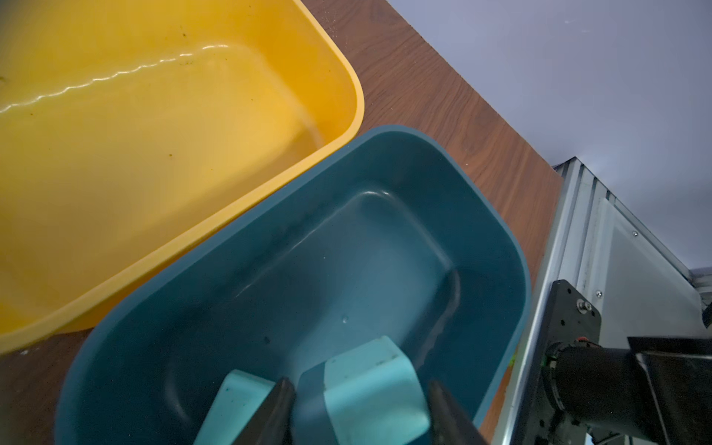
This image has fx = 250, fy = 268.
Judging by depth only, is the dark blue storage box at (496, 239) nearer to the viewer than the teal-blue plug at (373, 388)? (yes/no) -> No
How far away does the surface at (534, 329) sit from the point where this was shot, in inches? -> I'd say 10.4 inches.
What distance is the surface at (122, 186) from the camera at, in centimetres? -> Around 16.2 centimetres.
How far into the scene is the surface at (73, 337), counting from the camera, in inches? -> I'd say 5.3 inches.
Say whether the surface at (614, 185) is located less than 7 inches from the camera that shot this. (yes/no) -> No
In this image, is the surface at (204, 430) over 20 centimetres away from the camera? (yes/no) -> No
